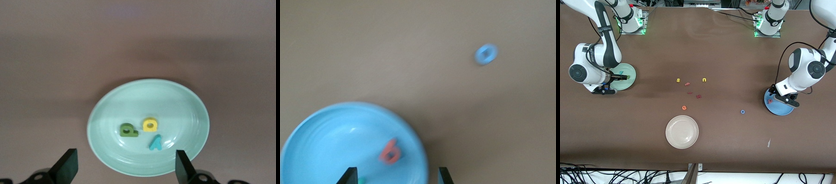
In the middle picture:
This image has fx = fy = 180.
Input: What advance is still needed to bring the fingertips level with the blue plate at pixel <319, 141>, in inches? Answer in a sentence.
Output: Looking down the gripper's axis, the fingertips are behind the blue plate at pixel <319, 141> by 3.6 in.
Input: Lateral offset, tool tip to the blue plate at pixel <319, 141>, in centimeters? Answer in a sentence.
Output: Measured left/right from the fingertips, the blue plate at pixel <319, 141> sits 11.8 cm to the left.
